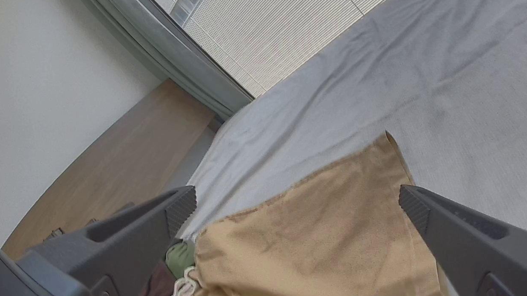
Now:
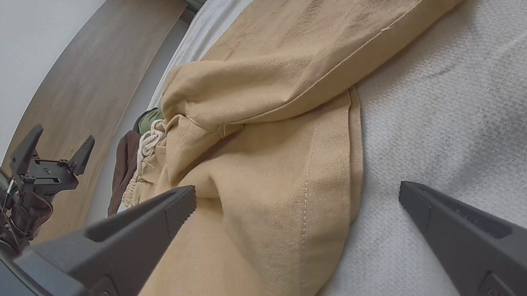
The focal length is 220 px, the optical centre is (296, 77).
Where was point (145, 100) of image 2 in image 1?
hidden
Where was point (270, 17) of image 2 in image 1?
[304, 229]
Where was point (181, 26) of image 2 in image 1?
[207, 135]
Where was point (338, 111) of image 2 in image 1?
out of view
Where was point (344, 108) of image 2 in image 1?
out of view
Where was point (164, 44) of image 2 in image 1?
[188, 153]
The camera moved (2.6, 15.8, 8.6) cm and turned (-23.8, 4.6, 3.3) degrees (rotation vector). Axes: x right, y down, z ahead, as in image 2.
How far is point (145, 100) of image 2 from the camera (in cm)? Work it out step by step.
Same point in image 1: hidden, so can't triangulate
Estimated depth: about 88.9 cm
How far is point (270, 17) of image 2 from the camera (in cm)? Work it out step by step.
Same point in image 1: (304, 229)
Lens distortion: too large to triangulate
Estimated depth: about 25.2 cm
